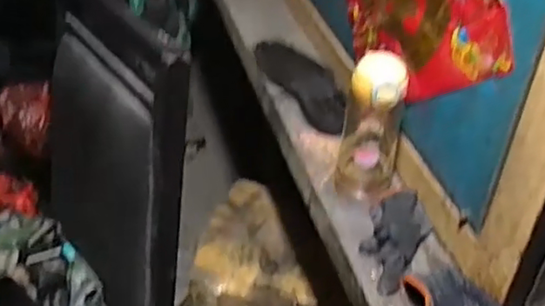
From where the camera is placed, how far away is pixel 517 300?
2.172 feet

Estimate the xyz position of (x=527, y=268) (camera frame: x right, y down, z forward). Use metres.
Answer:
(0.258, 0.117, 0.632)

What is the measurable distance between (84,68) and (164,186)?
22.3cm

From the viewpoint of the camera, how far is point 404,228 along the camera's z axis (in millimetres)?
735

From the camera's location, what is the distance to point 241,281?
1.073 metres

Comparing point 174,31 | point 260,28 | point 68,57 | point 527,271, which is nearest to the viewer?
point 527,271

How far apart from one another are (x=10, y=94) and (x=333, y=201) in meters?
0.769

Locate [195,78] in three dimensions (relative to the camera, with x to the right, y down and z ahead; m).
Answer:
(-0.244, -0.235, 1.993)

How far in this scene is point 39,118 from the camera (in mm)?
1291

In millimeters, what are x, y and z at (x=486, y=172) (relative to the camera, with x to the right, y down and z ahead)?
(226, 21, 661)

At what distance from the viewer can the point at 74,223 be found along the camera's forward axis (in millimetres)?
1041

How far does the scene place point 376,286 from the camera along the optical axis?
2.332 feet

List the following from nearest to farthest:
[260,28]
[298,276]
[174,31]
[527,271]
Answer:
1. [527,271]
2. [298,276]
3. [260,28]
4. [174,31]

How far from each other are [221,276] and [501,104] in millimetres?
617

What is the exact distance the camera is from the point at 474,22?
65.2 cm

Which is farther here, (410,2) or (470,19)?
(410,2)

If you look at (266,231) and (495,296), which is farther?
(266,231)

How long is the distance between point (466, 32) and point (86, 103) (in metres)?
0.540

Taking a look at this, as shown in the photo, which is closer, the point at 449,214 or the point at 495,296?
the point at 495,296

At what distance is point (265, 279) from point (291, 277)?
43mm

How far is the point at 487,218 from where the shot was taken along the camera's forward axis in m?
0.666

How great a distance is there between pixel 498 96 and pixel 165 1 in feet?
4.903

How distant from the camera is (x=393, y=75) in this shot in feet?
2.394
